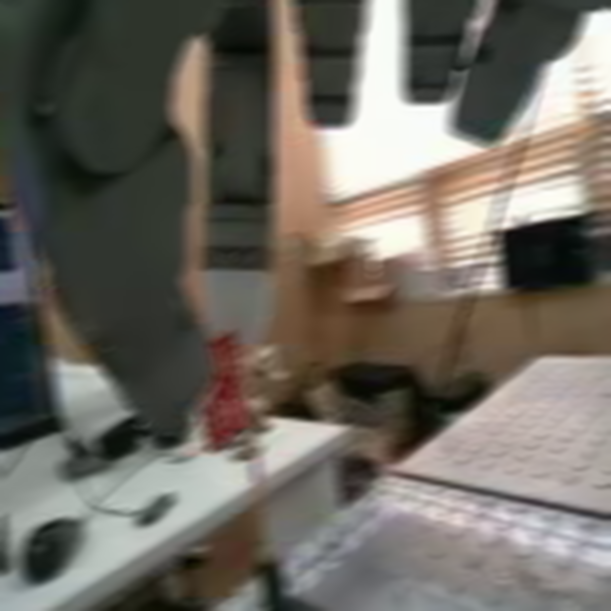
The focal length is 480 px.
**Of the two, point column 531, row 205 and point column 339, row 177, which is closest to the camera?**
Point column 531, row 205

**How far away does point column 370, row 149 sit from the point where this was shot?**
3.53 meters

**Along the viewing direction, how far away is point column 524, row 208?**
2.62 meters

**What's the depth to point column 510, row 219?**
2.69 meters

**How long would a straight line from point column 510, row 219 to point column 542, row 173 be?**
0.25 meters

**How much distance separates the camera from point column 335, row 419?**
2.75 meters

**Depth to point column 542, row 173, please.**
2.52 meters

